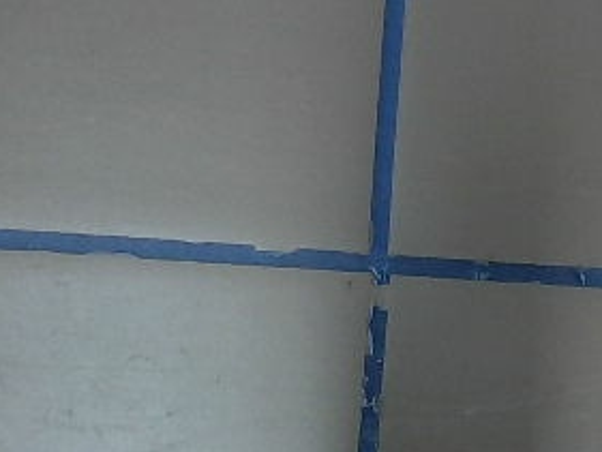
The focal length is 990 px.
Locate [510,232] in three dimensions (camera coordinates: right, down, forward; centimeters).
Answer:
(10.7, 0.3, 50.0)

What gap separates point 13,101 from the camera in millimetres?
499

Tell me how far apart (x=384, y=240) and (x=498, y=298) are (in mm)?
66

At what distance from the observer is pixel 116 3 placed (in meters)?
0.496

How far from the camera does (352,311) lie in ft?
1.646

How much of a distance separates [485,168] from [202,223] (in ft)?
0.473

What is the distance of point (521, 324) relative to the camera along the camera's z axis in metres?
0.501

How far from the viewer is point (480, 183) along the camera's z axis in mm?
499

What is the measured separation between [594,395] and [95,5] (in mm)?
316

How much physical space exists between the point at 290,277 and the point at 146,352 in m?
0.082

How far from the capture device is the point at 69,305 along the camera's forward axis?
0.503 metres

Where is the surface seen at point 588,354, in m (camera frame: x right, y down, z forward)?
(0.149, 0.066, 0.502)

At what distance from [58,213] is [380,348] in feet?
0.567

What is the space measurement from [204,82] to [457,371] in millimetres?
192

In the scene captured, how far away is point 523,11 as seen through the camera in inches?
19.49

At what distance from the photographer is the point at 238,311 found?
0.502 meters

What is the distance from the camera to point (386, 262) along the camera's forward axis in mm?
501

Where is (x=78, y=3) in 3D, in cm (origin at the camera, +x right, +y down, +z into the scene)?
(-10.6, -10.6, 49.7)
